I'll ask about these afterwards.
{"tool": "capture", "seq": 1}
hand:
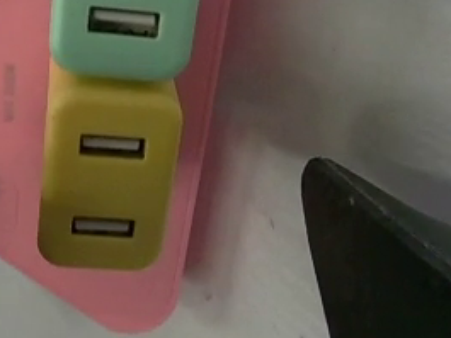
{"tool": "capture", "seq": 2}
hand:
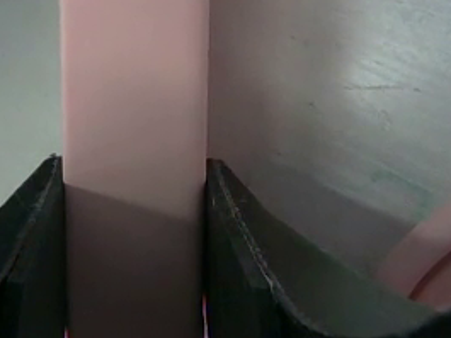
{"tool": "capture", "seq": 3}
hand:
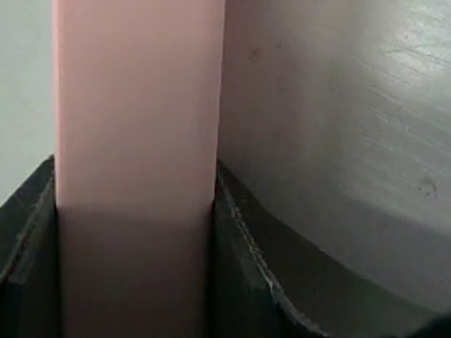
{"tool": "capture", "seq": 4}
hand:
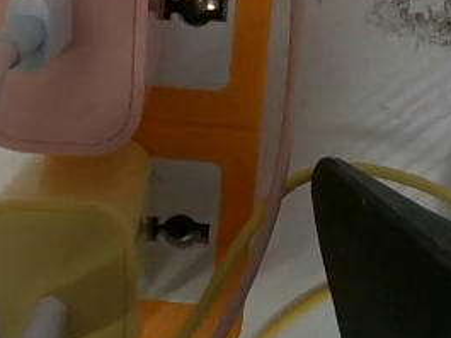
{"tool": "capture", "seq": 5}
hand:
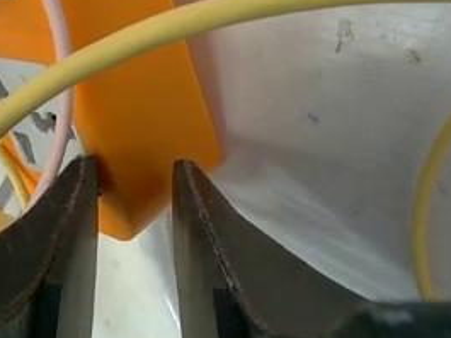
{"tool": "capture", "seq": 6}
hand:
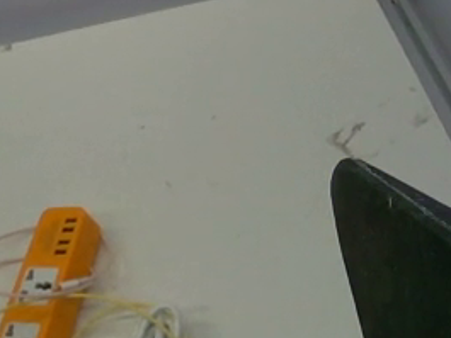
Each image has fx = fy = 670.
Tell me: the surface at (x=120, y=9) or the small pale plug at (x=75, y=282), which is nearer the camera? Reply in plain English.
It looks like the small pale plug at (x=75, y=282) is nearer.
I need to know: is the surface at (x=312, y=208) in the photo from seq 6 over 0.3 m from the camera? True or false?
true
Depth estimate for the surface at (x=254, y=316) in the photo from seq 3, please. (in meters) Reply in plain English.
Approximately 0.083 m.
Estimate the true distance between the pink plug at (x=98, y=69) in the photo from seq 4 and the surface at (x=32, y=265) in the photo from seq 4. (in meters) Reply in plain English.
roughly 0.036 m
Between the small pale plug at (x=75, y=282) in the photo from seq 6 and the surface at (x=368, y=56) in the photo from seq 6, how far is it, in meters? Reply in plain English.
I get 0.383 m.
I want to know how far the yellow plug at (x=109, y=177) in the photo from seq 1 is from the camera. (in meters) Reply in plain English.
I'd say 0.129 m.
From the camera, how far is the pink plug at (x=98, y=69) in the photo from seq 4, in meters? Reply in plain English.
About 0.115 m from the camera.
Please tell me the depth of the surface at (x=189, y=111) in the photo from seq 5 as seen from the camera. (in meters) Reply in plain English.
0.150 m, roughly.
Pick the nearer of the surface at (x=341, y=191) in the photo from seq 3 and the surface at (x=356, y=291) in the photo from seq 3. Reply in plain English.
The surface at (x=356, y=291) in the photo from seq 3 is nearer the lens.
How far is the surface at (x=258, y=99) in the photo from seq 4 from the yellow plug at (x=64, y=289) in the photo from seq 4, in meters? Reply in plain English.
About 0.077 m.
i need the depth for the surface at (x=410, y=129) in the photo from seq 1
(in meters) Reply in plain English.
The camera is 0.158 m from the surface at (x=410, y=129) in the photo from seq 1.
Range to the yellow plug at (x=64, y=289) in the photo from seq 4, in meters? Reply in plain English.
I'd estimate 0.118 m.
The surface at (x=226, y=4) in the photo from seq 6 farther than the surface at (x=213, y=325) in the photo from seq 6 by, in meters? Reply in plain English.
Something like 0.243 m.
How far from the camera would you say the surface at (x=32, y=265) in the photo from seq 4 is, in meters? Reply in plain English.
Somewhere near 0.117 m.
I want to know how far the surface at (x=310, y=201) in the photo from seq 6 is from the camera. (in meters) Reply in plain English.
0.619 m from the camera.
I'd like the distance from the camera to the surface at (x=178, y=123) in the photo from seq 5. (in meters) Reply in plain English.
It's roughly 0.149 m from the lens.
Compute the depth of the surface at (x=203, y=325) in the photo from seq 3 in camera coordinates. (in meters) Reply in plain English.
Estimated at 0.124 m.
